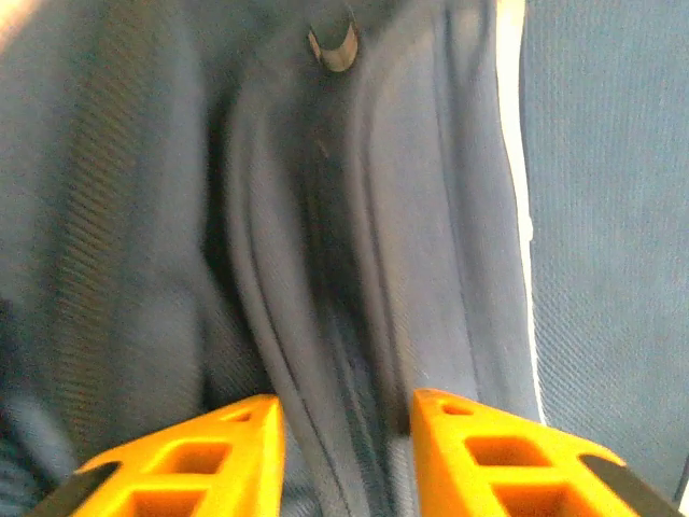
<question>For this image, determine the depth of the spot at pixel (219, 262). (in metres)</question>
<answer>Roughly 0.085 m from the viewpoint.</answer>
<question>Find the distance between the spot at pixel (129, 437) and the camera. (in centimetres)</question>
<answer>Estimated at 8.5 cm.</answer>
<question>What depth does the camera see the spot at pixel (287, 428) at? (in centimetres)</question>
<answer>I'd say 8.8 cm.</answer>
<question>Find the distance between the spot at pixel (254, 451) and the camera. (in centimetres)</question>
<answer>The camera is 6.8 cm from the spot at pixel (254, 451).</answer>
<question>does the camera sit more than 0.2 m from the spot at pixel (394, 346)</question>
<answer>No</answer>
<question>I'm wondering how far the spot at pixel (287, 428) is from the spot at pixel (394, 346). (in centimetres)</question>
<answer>I'd say 2.8 cm.</answer>
